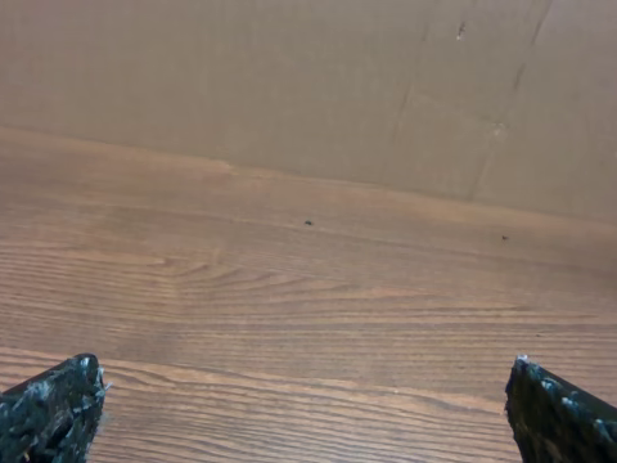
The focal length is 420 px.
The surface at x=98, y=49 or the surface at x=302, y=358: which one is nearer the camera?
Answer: Looks like the surface at x=302, y=358.
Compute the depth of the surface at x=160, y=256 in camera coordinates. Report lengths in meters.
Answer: It's roughly 0.396 m from the lens.
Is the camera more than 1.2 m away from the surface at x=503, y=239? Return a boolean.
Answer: False
